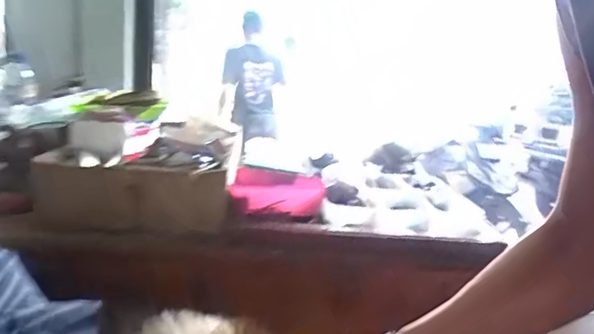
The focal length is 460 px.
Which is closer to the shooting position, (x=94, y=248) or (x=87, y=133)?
(x=94, y=248)

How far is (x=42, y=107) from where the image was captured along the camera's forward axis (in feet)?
3.300

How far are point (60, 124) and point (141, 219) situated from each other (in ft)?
1.361

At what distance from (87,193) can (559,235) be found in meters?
0.634

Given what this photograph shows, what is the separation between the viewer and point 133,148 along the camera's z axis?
937 mm

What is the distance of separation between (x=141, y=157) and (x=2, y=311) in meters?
0.450

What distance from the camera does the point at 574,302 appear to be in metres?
0.426

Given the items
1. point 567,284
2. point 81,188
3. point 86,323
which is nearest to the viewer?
point 567,284

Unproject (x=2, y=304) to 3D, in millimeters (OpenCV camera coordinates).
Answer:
(-311, 144, 487)

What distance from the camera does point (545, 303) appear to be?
1.420 feet

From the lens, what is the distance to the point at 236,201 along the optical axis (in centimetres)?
76.3

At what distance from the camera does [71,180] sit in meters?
0.696

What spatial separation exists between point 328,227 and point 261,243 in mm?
120

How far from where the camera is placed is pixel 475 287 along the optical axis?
1.517 ft

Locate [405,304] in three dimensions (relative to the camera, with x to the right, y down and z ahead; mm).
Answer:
(194, 247, 827)

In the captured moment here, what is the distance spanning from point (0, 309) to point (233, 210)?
0.355m

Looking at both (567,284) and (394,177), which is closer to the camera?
(567,284)

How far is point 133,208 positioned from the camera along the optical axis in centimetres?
74.9

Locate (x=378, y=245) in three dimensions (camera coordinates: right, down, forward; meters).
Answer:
(0.137, 0.132, 0.778)

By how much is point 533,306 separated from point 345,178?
0.519m

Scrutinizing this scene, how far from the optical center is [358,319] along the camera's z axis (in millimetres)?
815

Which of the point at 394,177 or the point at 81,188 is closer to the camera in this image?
the point at 81,188

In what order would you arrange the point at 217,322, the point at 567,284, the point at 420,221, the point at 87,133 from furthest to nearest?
the point at 87,133 > the point at 420,221 > the point at 217,322 > the point at 567,284
